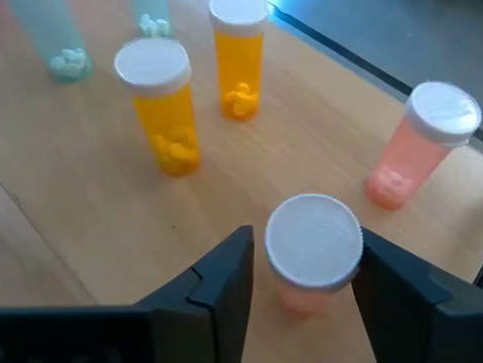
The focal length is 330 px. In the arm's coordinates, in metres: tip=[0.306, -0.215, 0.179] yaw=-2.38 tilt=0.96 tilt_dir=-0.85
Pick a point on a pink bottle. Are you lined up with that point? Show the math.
Pink bottle: at (312, 245)
Spot straight below the gripper: (305, 237)
Offset right in the image: about -0.002 m
Offset up in the image: about -0.012 m
Image right, in the arm's axes = (cos(yaw), sin(yaw)) = (cos(-2.38), sin(-2.38)) = (-0.724, -0.690)
Image up, in the arm's axes = (-sin(yaw), cos(yaw)) = (0.690, -0.724)
Move = offset right * image right + offset up * image up = -0.002 * (-0.724, -0.690) + (-0.012) * (0.690, -0.724) = (-0.007, 0.010) m
Goal = tip + move = (0.306, -0.215) + (-0.007, 0.010) = (0.299, -0.205) m
Distance to move = sqrt((-0.007)^2 + 0.010^2) = 0.012 m
Lined up (within 0.02 m)? 0.012 < 0.02, so yes
